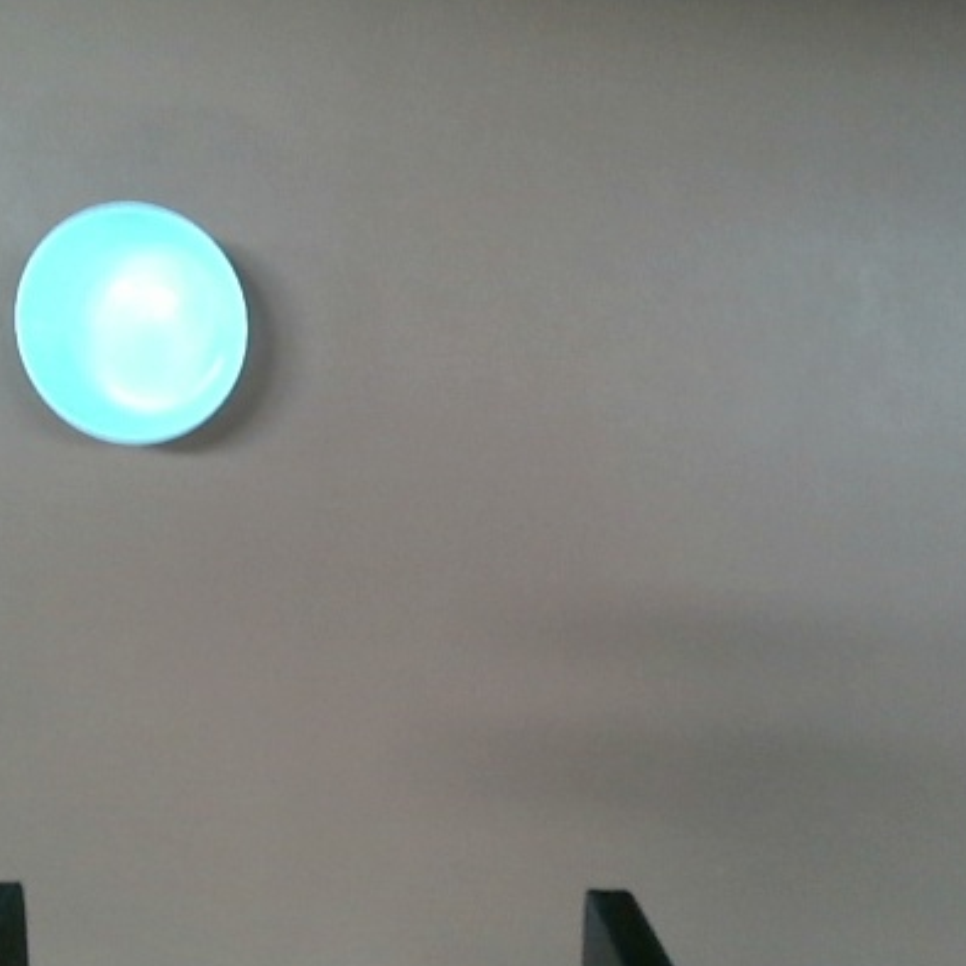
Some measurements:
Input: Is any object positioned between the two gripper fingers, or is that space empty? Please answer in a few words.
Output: The space is empty.
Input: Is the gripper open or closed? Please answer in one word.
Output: Open
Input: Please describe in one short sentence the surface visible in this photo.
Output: The surface is plain, smooth and greyish-brown.
Input: How much space is there between your fingertips and the blue bowl at (131, 322)? Tell me briefly.
Output: 42.8 cm in a straight line.
